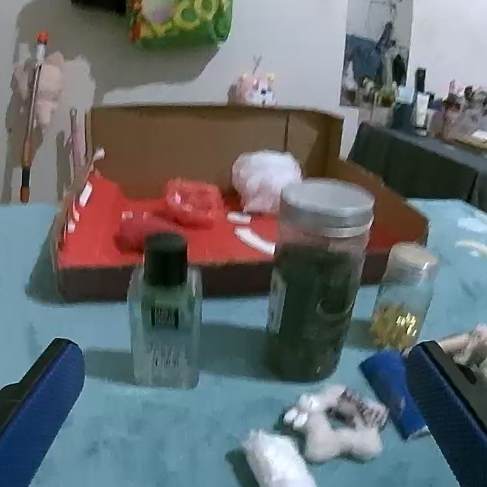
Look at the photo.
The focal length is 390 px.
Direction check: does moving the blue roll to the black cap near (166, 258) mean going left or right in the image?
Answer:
Left
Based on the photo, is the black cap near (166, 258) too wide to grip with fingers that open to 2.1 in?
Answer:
Nope
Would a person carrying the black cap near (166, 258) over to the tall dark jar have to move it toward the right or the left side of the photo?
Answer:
Right
